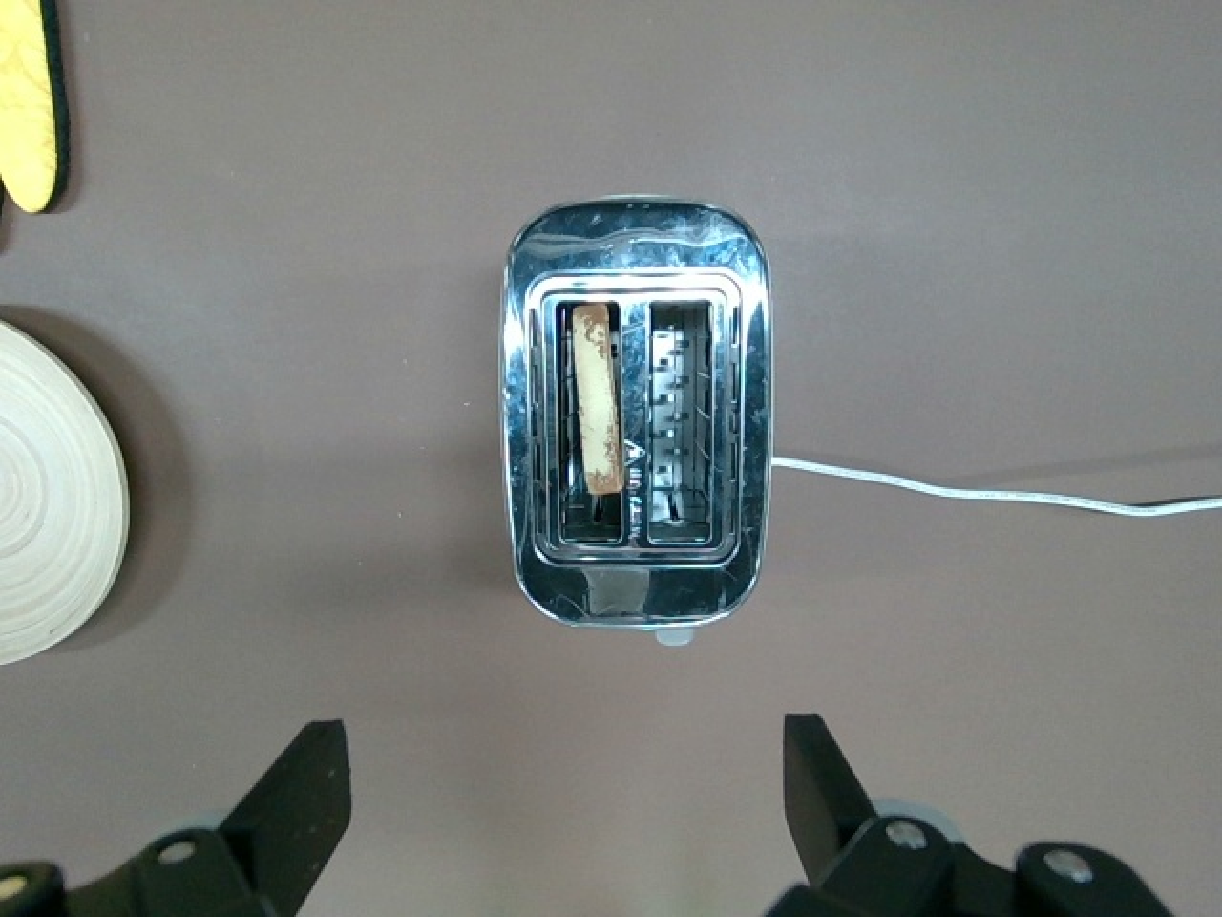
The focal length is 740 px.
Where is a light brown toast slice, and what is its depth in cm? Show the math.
Location: (602, 396)
Edge pixels: (588, 305), (605, 493)
Span in pixels = √((605 - 588)² + (493 - 305)²) = 189 px
Actual span ≈ 10.7 cm
Distance = focal length × actual span / span in pixels = 740 × 10.7 / 189 = 41.9 cm
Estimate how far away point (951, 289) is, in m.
0.57
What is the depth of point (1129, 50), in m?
0.54
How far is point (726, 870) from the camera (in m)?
0.66
